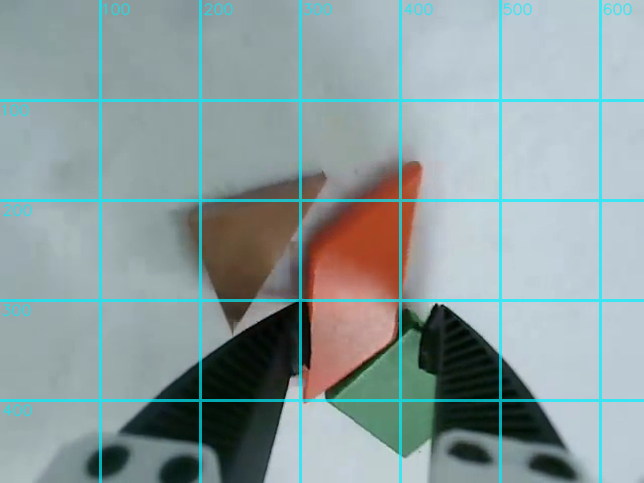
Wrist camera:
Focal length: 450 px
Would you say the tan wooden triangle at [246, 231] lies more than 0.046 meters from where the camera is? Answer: yes
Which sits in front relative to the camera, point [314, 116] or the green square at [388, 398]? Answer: point [314, 116]
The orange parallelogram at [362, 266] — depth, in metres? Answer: 0.112 meters
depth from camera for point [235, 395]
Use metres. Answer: 0.091 meters
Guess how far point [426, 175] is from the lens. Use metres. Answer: 0.115 meters
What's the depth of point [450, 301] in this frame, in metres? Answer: 0.130 meters
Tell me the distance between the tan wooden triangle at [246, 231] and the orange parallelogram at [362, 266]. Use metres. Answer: 0.030 meters
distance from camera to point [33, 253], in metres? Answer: 0.112 meters
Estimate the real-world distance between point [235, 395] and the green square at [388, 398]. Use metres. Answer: 0.053 meters
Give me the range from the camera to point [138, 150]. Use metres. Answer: 0.106 meters
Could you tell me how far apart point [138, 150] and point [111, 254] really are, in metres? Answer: 0.028 meters
